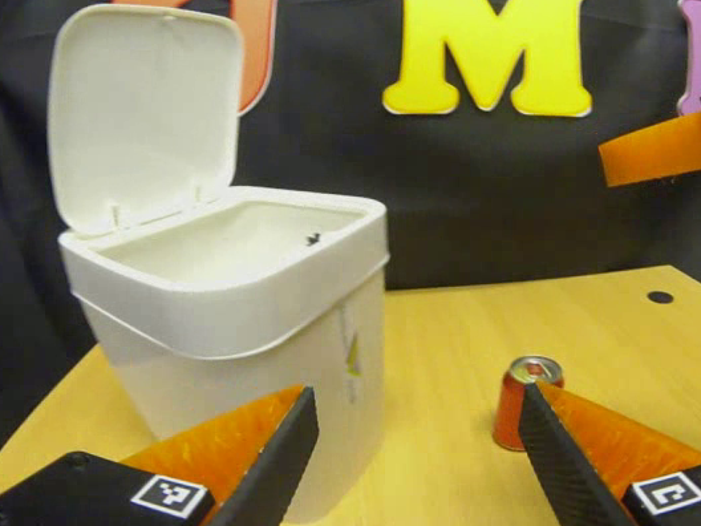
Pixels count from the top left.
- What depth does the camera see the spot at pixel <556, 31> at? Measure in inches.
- 20.1 in
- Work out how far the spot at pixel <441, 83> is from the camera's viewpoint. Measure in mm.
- 563 mm
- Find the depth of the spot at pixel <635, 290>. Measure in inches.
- 25.5 in
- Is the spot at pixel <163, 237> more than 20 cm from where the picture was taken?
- yes
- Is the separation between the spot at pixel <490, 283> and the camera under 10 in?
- no
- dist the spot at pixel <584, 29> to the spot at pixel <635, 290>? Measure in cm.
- 53.4 cm
